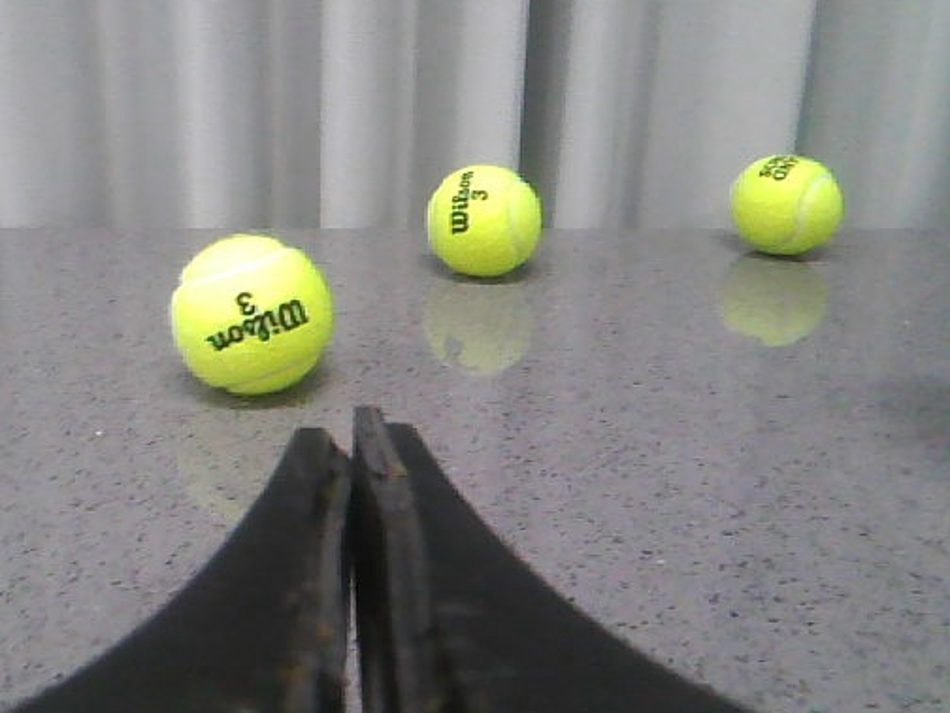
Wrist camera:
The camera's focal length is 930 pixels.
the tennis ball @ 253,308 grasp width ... 7 cm
